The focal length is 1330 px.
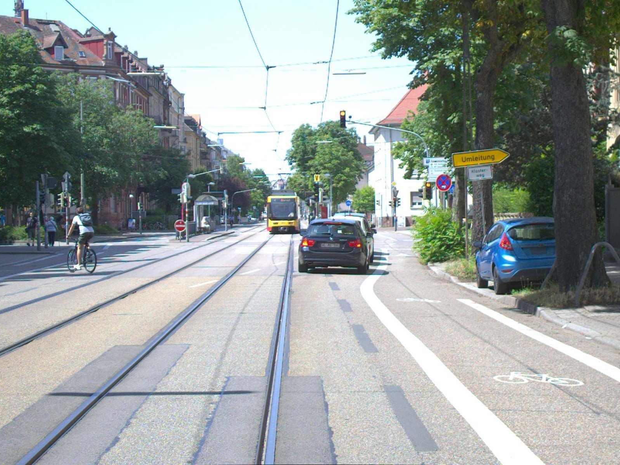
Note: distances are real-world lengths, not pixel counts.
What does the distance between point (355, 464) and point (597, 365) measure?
6.21 meters

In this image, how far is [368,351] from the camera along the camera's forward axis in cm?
1460

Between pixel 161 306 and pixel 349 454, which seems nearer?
pixel 349 454

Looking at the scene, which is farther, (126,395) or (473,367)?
(473,367)

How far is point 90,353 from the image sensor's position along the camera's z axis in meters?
14.4

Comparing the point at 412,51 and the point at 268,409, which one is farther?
the point at 412,51

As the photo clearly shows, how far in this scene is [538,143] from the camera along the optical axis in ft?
158

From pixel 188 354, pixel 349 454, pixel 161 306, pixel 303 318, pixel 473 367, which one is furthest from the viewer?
pixel 161 306

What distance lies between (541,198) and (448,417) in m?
35.9

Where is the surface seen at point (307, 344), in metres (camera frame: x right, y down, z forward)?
(-0.03, 1.29, 15.44)

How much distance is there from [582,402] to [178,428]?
3.44m

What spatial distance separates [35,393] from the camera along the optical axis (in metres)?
11.2

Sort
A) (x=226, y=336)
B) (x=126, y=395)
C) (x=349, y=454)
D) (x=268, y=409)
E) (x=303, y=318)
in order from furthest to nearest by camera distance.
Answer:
(x=303, y=318), (x=226, y=336), (x=126, y=395), (x=268, y=409), (x=349, y=454)

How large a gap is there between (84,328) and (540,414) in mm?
9069

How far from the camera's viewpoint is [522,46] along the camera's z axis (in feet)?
112

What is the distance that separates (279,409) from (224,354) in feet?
12.6

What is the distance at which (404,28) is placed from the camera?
40557 millimetres

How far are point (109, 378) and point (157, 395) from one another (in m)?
1.37

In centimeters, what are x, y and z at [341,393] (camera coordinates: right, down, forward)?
(27, 135, 1120)

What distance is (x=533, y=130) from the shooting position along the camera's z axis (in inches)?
1841

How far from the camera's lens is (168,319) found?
756 inches

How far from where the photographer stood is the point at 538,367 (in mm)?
13338

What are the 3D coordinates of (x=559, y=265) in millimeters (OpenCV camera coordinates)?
(4745, 618, 25247)
